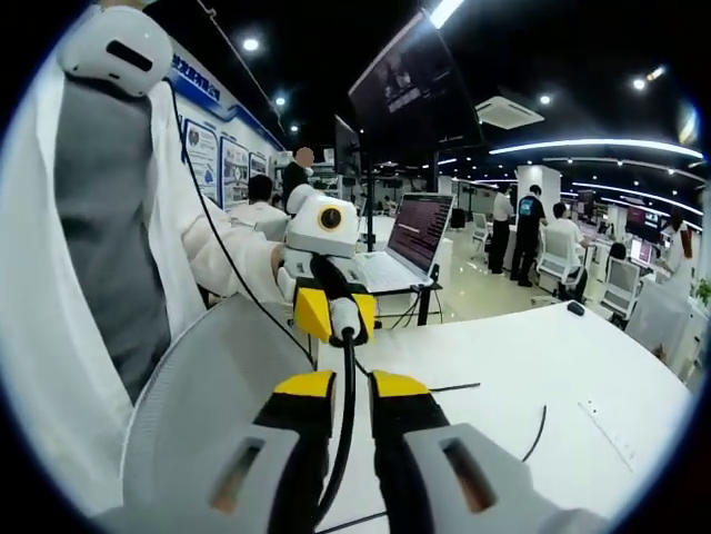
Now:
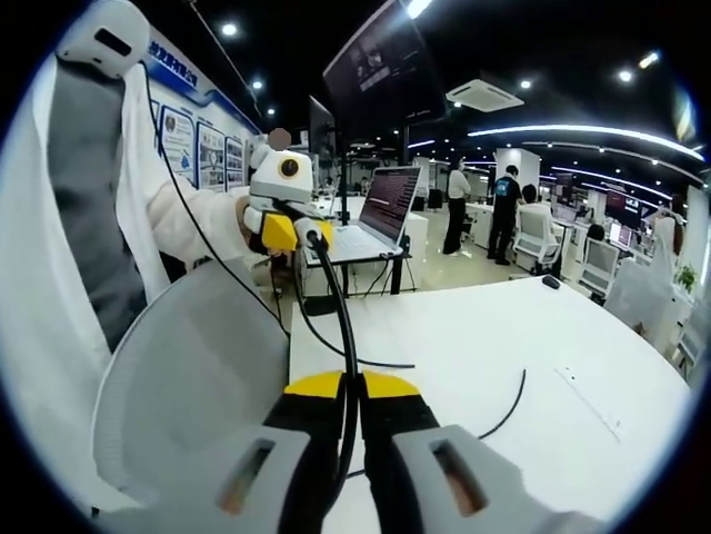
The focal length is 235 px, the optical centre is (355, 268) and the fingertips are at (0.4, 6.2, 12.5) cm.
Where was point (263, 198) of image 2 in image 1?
[301, 253]
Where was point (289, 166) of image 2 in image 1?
[330, 216]
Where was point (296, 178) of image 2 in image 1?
[338, 230]
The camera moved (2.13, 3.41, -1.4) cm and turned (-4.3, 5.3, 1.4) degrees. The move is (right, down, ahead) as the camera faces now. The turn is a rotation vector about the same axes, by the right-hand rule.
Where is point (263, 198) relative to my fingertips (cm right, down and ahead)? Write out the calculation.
Match in image 1: (301, 253)
Lens distortion: too large to triangulate
Depth by eye ≈ 26.0 cm
Right of the camera ≈ -11.0 cm
Down from the camera ≈ -8.4 cm
From the fingertips = (right, down, depth) - fingertips = (-11.0, -8.4, 26.0) - (0.4, 6.2, 12.5) = (-11.4, -14.6, 13.5) cm
Would closing now pinch that exact spot? no
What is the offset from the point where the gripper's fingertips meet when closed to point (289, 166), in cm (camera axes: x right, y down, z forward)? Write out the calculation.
Match in image 1: (330, 216)
Lens distortion: too large to triangulate
Depth by eye ≈ 26.0 cm
Right of the camera ≈ -8.0 cm
Down from the camera ≈ -12.5 cm
From the fingertips = (right, down, depth) - fingertips = (-8.0, -12.5, 26.0) - (0.4, 6.2, 12.5) = (-8.4, -18.7, 13.5) cm
Would closing now pinch that exact spot? no
